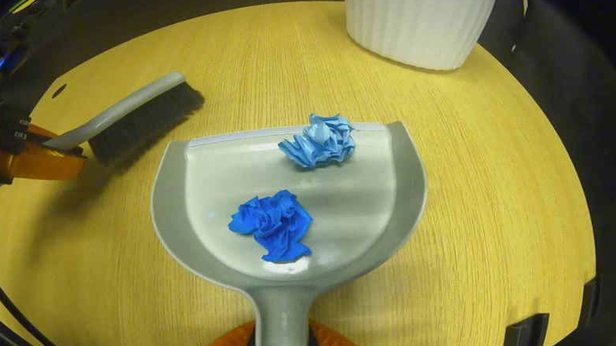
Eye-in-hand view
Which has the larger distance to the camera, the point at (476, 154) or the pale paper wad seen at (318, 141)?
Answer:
It's the point at (476, 154).
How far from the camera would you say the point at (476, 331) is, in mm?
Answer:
Close to 140 millimetres.
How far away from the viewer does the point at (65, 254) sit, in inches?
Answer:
The point at (65, 254) sits about 6.9 inches away.
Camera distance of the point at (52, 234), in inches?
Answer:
7.4 inches.
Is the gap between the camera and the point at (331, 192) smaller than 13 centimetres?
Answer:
No.
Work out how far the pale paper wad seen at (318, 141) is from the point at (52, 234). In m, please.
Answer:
approx 0.326 metres
